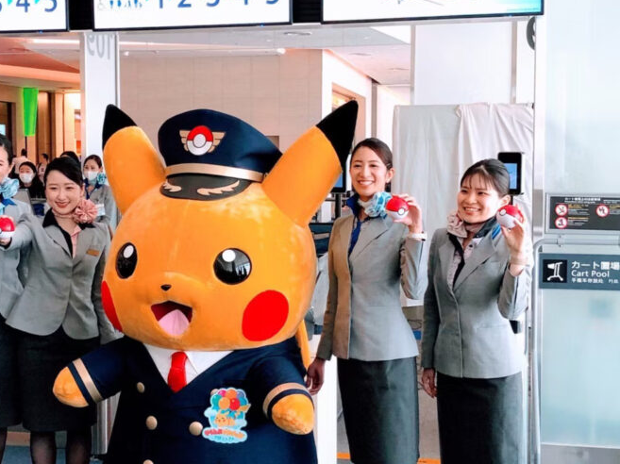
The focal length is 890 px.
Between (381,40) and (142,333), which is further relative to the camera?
(381,40)

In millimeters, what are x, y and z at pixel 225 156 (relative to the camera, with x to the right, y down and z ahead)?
(-323, -289, 3371)

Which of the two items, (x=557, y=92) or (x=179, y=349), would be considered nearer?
(x=179, y=349)

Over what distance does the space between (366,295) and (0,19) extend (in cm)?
285

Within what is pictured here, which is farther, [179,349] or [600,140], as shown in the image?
[600,140]

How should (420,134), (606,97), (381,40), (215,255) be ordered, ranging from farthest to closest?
(381,40) → (420,134) → (606,97) → (215,255)

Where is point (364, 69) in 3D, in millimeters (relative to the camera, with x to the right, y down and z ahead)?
(1239, -3721, 20537)

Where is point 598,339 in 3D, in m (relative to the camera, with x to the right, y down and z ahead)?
(1.49, 0.56, 4.71)

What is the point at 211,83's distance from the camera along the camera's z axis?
53.9ft

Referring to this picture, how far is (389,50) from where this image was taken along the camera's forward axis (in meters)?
16.5

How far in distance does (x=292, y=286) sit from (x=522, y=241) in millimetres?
837

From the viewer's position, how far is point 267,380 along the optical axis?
10.4ft

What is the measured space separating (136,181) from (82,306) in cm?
61

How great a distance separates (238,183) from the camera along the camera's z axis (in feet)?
11.0

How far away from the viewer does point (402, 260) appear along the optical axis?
128 inches

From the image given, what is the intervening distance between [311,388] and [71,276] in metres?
1.13

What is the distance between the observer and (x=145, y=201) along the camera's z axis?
338 centimetres

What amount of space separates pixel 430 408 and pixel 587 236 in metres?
2.17

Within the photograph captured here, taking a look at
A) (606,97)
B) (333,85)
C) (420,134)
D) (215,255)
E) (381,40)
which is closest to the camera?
(215,255)

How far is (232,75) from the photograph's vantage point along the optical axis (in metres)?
16.5

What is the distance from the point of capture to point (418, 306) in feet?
28.0

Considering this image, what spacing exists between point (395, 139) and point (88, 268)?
14.9 feet

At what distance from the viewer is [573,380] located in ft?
15.6
